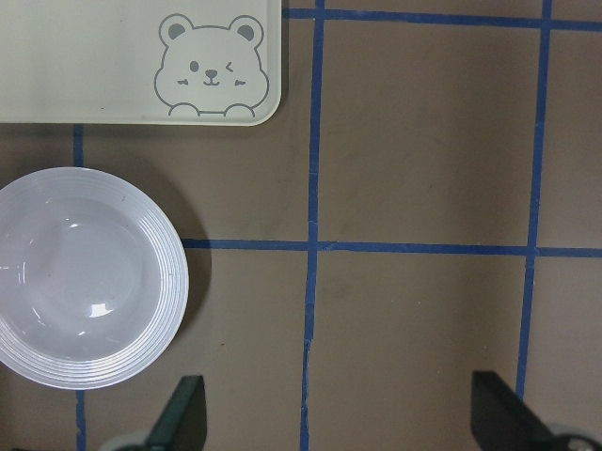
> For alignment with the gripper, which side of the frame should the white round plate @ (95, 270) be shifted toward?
right
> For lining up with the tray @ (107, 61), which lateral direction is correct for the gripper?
left
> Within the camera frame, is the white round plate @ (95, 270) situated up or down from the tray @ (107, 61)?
down
